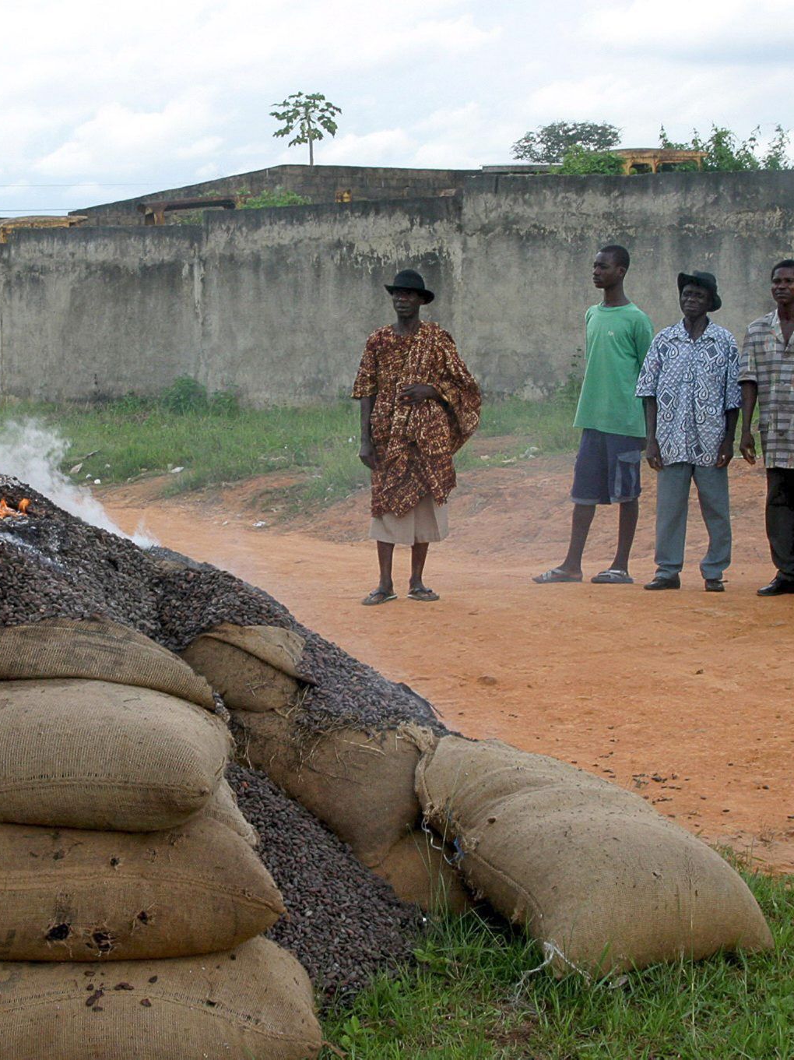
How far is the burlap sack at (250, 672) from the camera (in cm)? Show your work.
Opposite edges: (181, 652), (302, 652)
True span ~ 37.4 cm
Span in pixels = 302 - 181 = 121 px
Focal length ~ 1210 px
Depth = focal length * true span / span in pixels = 1210 * 37.4 / 121 = 374.0 cm
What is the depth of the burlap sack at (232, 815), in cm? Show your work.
Opposite edges: (204, 806), (259, 842)
True span ~ 16.1 cm
Span in pixels = sqrt((259 - 204)**2 + (842 - 806)**2) = 66 px
Depth = focal length * true span / span in pixels = 1210 * 16.1 / 66 = 295.2 cm
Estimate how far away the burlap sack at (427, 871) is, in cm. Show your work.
Opposite edges: (394, 844), (462, 912)
True span ~ 27.4 cm
Span in pixels = sqrt((462 - 394)**2 + (912 - 844)**2) = 96 px
Depth = focal length * true span / span in pixels = 1210 * 27.4 / 96 = 345.4 cm
